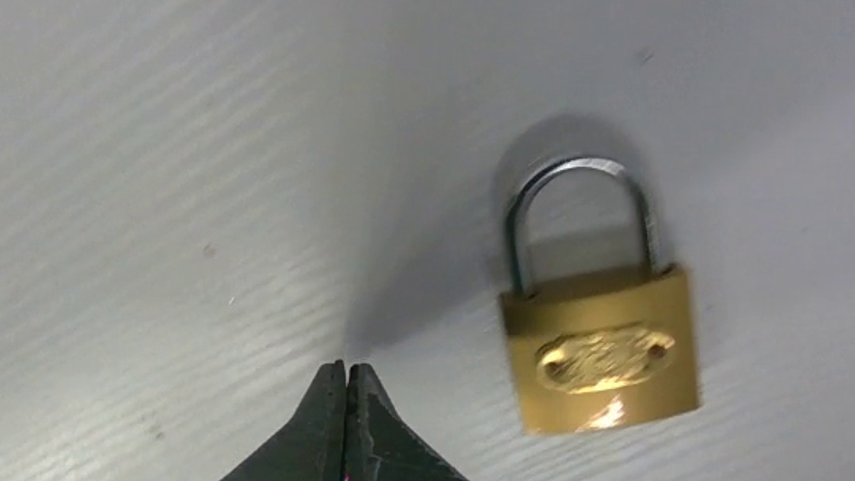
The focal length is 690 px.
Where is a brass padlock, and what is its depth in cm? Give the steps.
Location: (601, 348)
Edge pixels: (570, 158), (618, 425)
Size in pixels = sqrt((618 - 570)**2 + (425 - 158)**2) = 271 px
Real size ~ 5.7 cm
Depth = focal length * real size / size in pixels = 690 * 5.7 / 271 = 14.5 cm
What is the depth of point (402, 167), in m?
0.139
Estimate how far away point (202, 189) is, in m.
0.147
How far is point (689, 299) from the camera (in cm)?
13.3
